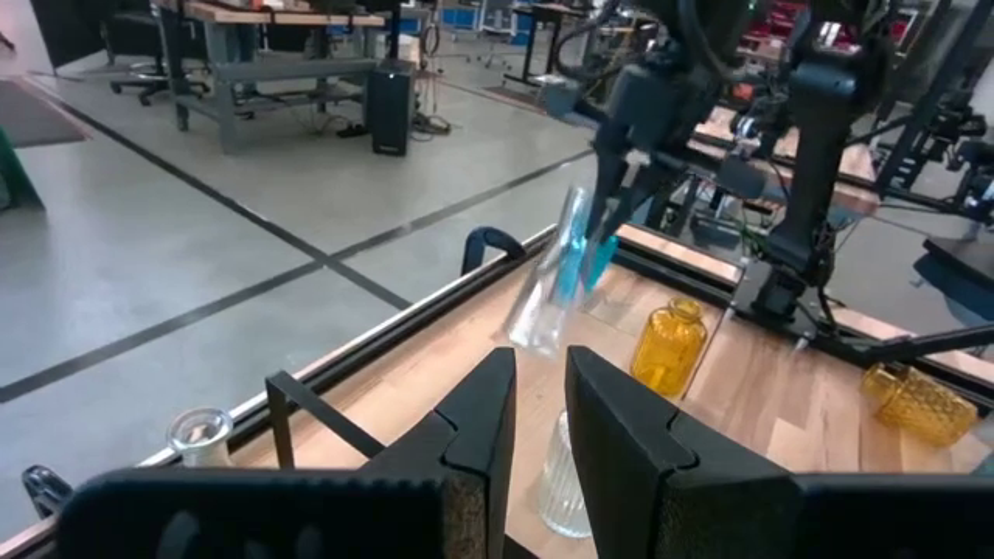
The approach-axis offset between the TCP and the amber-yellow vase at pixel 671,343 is 37cm.
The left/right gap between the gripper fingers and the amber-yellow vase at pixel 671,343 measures 16cm to the right.
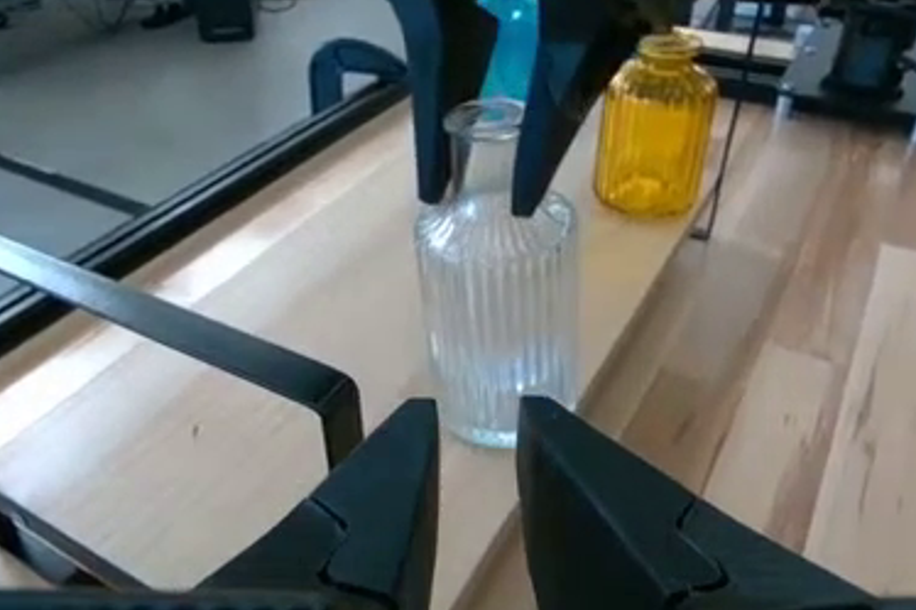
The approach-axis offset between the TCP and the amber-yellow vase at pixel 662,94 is 35cm.
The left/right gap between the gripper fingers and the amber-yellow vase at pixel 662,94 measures 12cm to the right.
